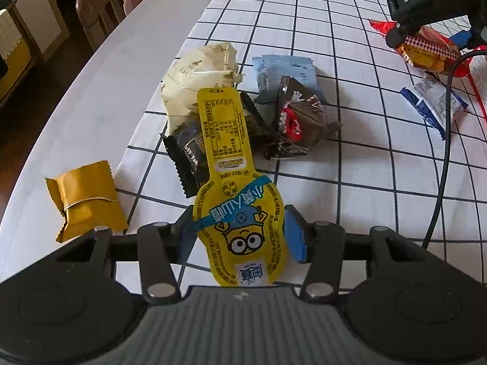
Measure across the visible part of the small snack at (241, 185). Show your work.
Real size ≈ 3.8 cm
Edges: (199, 189), (273, 183)
Size in the image = √((273 − 199)² + (189 − 183)²) = 74 px
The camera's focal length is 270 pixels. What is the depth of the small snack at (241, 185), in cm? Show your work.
Depth = focal length × real size / size in the image = 270 × 3.8 / 74 = 13.9 cm
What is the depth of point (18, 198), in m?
0.181
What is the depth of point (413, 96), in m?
0.218
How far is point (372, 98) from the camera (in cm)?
23.4
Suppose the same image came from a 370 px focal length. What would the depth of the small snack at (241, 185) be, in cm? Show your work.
Depth = focal length × real size / size in the image = 370 × 3.8 / 74 = 19.0 cm
